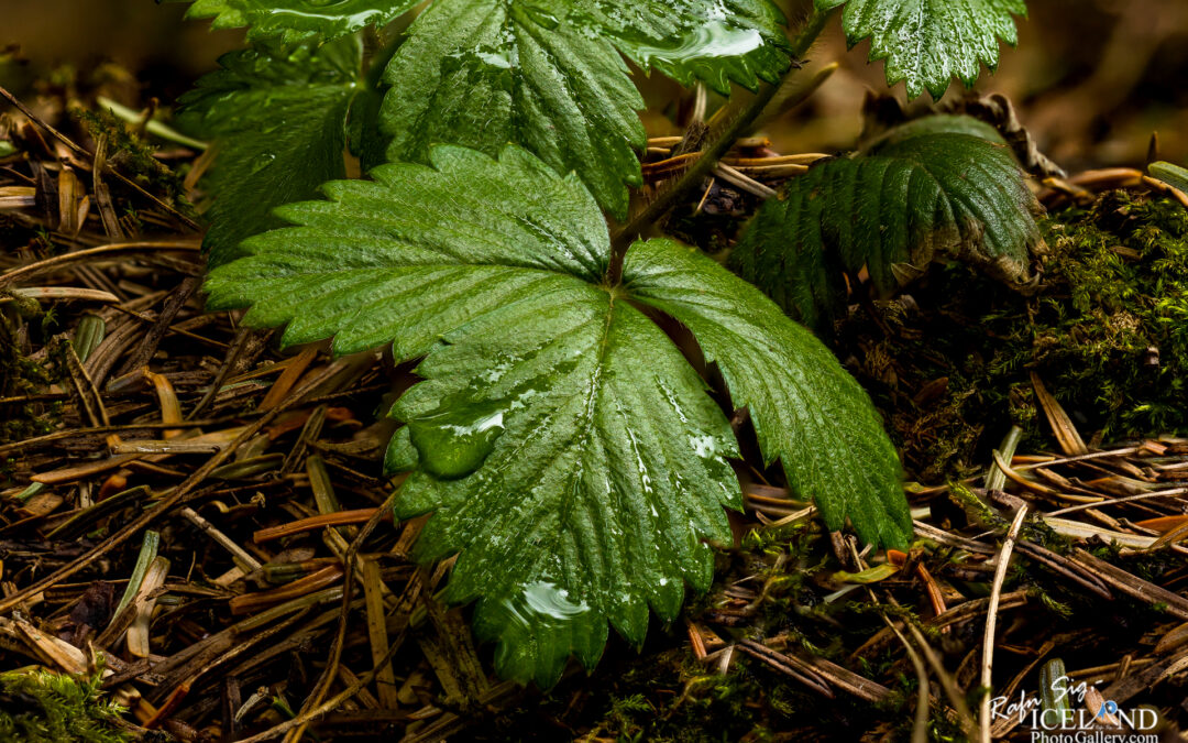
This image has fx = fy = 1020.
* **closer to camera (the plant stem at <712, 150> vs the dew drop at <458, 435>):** The dew drop.
